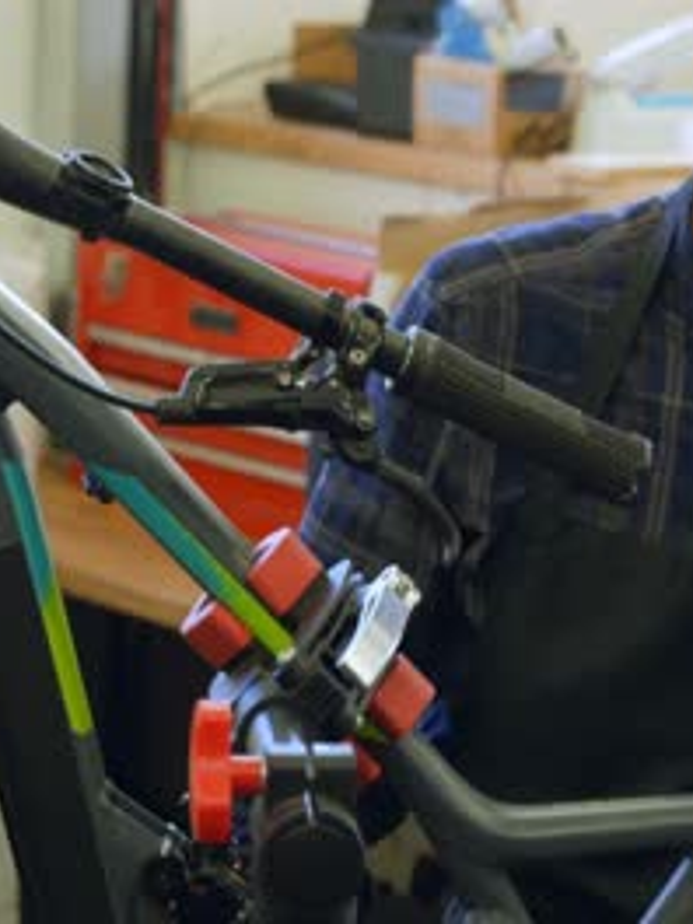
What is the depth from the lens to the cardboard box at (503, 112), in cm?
266.6
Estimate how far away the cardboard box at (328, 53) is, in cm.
298.2
